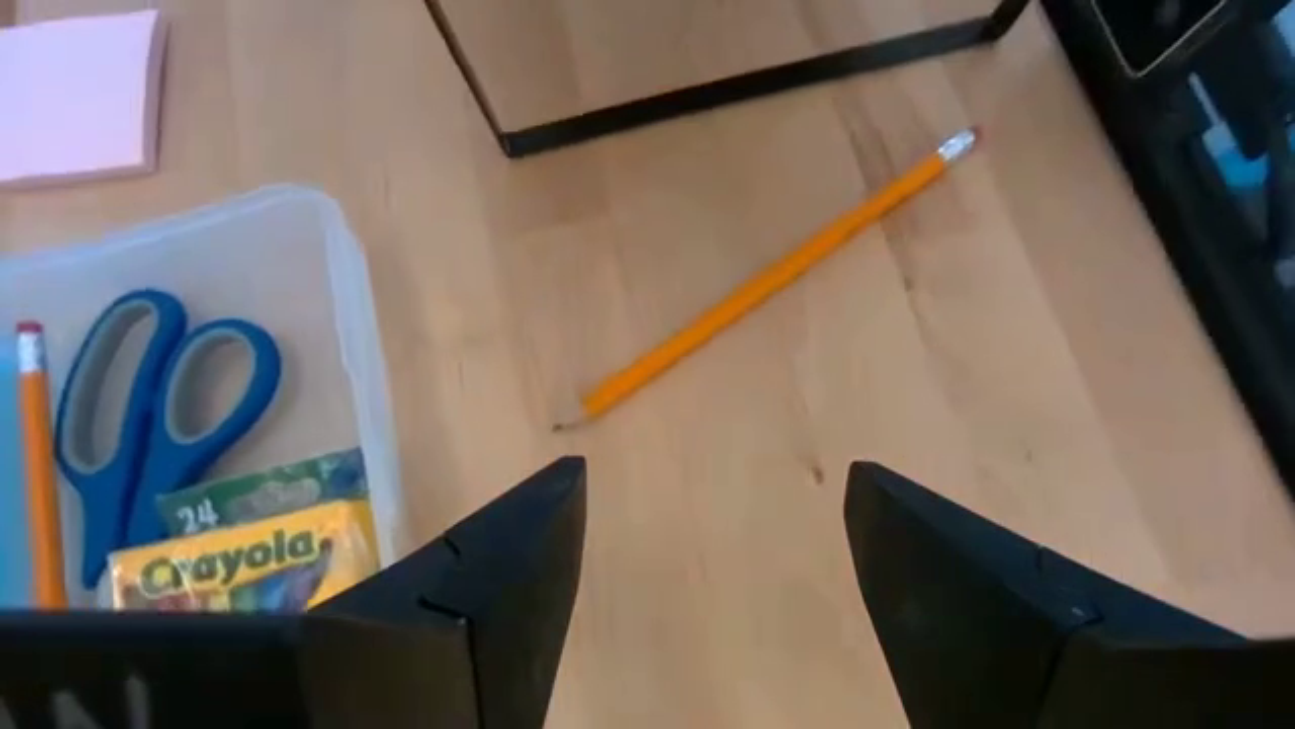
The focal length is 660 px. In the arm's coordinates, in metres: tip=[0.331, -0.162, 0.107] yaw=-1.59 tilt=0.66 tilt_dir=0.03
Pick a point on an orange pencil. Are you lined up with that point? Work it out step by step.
Orange pencil: at (35, 456)
Going straight down, the gripper lands at: (698, 535)
Error right in the image: about -0.224 m
Error up in the image: about 0.026 m
Image right, in the arm's axes = (cos(yaw), sin(yaw)) = (cos(-1.59), sin(-1.59)) = (-0.019, -1.000)
Image up, in the arm's axes = (-sin(yaw), cos(yaw)) = (1.000, -0.019)
Move = error right * image right + error up * image up = -0.224 * (-0.019, -1.000) + 0.026 * (1.000, -0.019) = (0.030, 0.224) m
Target = tip + move = (0.331, -0.162) + (0.030, 0.224) = (0.361, 0.062) m
Distance to move = sqrt(0.030^2 + 0.224^2) = 0.226 m
Lined up (within 0.02 m)? 0.226 >= 0.02, so no
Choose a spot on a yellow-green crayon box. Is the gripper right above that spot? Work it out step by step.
Yellow-green crayon box: at (253, 547)
Going straight down, the gripper lands at: (698, 535)
Error right in the image: about -0.128 m
Error up in the image: about -0.005 m
Image right, in the arm's axes = (cos(yaw), sin(yaw)) = (cos(-1.59), sin(-1.59)) = (-0.019, -1.000)
Image up, in the arm's axes = (-sin(yaw), cos(yaw)) = (1.000, -0.019)
Move = error right * image right + error up * image up = -0.128 * (-0.019, -1.000) + (-0.005) * (1.000, -0.019) = (-0.003, 0.128) m
Target = tip + move = (0.331, -0.162) + (-0.003, 0.128) = (0.328, -0.034) m
Distance to move = sqrt((-0.003)^2 + 0.128^2) = 0.128 m
Lined up (within 0.02 m)? 0.128 >= 0.02, so no
